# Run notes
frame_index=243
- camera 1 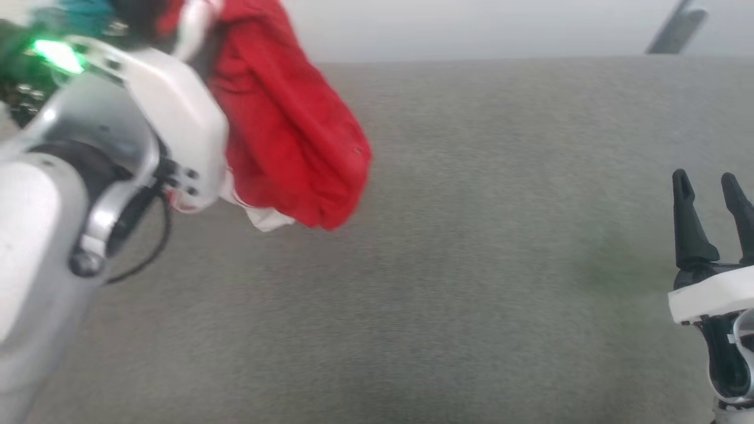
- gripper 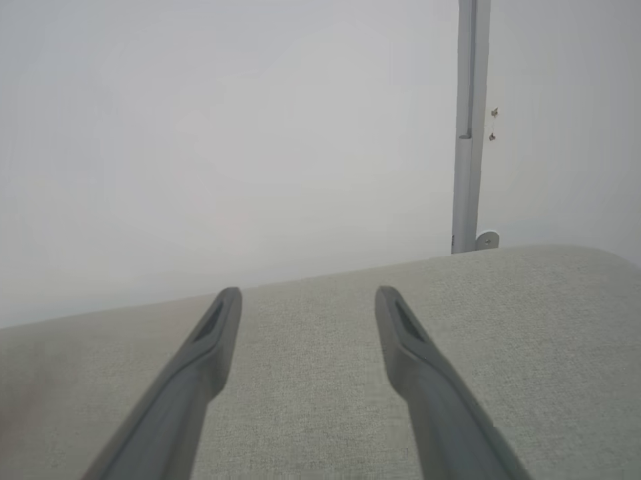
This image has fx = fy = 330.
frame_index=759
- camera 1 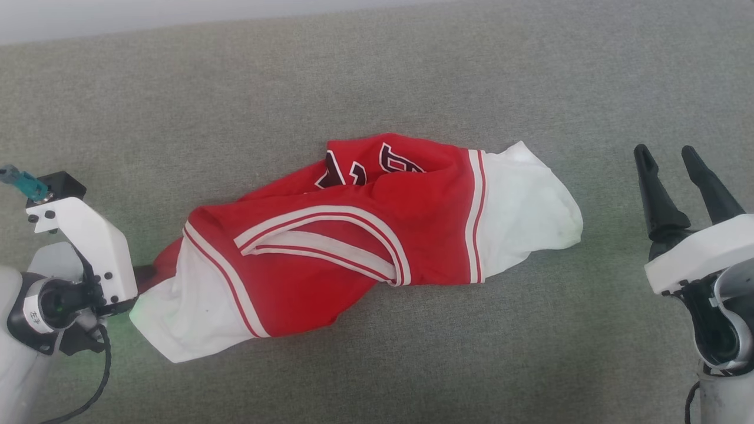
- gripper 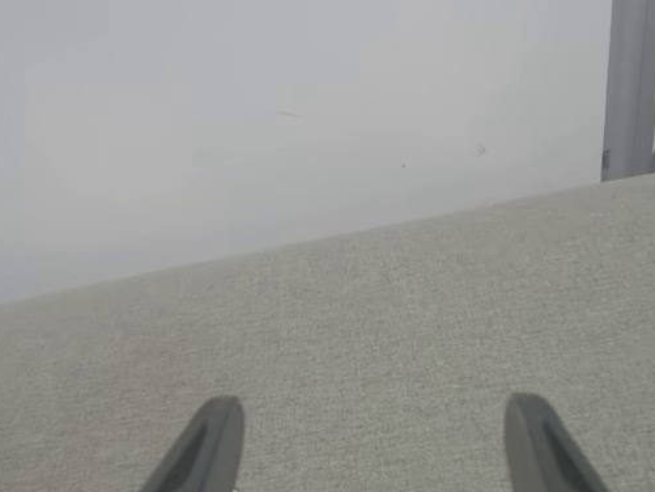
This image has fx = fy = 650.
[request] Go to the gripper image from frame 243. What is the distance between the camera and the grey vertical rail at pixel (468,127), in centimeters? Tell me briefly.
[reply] Maybe 58.7 cm.
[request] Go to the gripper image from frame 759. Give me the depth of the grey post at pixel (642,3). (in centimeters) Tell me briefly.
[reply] Roughly 55.5 cm.
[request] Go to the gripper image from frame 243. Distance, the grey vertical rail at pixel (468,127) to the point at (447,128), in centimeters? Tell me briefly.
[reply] The distance is about 8.2 cm.
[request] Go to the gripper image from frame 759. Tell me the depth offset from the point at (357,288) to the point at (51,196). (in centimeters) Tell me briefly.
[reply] It's 20.0 cm deeper.
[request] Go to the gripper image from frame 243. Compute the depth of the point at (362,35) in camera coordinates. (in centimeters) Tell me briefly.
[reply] Somewhere near 46.7 cm.
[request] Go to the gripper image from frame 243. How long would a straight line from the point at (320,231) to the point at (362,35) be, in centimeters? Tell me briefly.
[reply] Roughly 30.4 cm in a straight line.
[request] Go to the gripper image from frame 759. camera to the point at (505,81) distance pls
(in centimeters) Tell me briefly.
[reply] I'd estimate 52.4 cm.
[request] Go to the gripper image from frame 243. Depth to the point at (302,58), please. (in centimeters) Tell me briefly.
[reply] Roughly 47.2 cm.
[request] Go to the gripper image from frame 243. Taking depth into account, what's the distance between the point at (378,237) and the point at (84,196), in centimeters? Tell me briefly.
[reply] Estimated: 50.5 cm.
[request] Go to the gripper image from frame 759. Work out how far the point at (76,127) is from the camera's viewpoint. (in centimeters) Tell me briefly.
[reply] It's roughly 52.1 cm from the lens.
